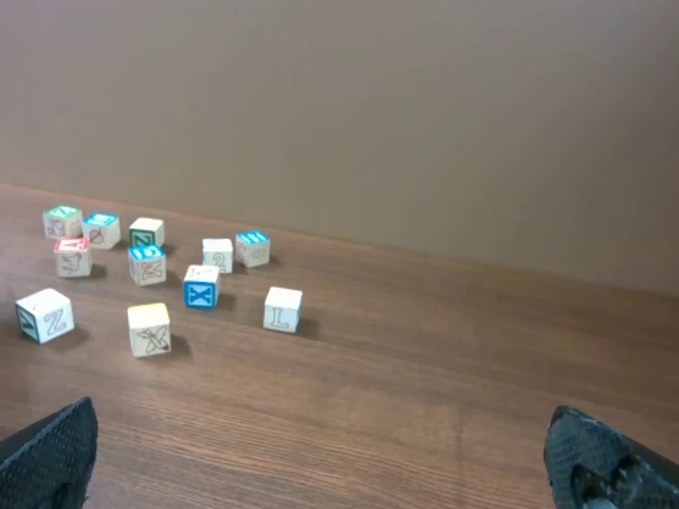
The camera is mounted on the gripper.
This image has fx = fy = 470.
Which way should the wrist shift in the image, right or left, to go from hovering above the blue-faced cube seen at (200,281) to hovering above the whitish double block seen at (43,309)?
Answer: left
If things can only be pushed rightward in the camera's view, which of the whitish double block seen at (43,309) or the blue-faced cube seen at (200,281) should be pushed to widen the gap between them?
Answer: the blue-faced cube
